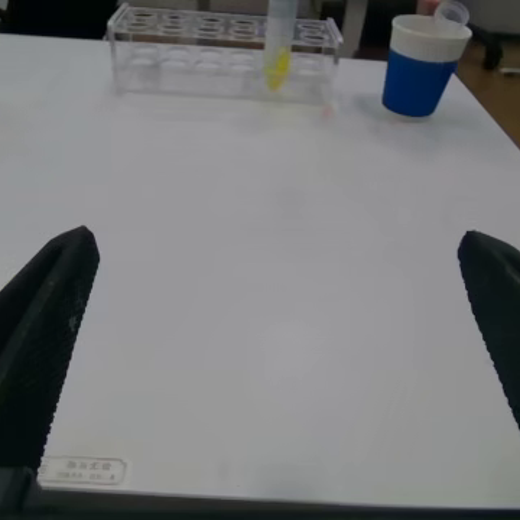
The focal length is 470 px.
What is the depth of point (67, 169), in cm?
40.0
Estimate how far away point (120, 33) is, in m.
0.51
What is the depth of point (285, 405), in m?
0.25
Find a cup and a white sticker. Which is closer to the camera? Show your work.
Cup: at (428, 42), depth ≈ 45.4 cm
White sticker: at (94, 471), depth ≈ 21.9 cm
Depths: 21.9 < 45.4
Closer to the camera: white sticker
